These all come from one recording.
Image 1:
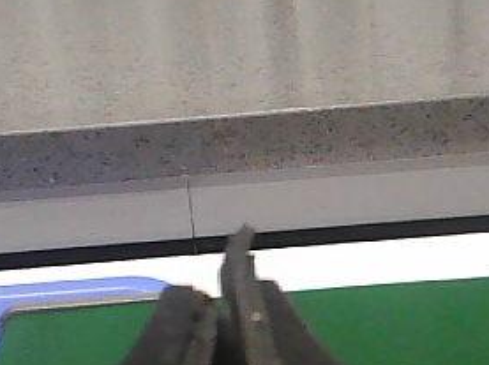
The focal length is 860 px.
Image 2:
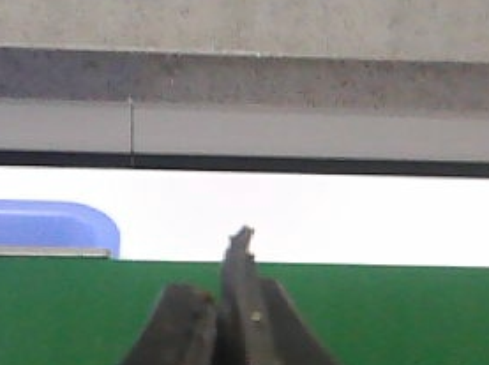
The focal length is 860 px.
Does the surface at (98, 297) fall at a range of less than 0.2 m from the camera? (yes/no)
no
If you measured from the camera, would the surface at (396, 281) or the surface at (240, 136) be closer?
the surface at (396, 281)
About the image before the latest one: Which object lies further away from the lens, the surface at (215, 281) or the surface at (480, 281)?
the surface at (215, 281)
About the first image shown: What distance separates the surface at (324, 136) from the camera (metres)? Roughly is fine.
about 0.54 m
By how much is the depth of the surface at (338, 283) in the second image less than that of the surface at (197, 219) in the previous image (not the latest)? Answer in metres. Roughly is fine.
0.16 m
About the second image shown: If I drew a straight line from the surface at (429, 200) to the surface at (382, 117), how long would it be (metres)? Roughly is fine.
about 0.06 m
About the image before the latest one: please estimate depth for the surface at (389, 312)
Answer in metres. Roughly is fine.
about 0.37 m
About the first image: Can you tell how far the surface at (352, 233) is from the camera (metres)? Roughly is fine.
about 0.58 m
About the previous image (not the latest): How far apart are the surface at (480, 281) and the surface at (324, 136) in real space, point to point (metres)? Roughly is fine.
about 0.18 m
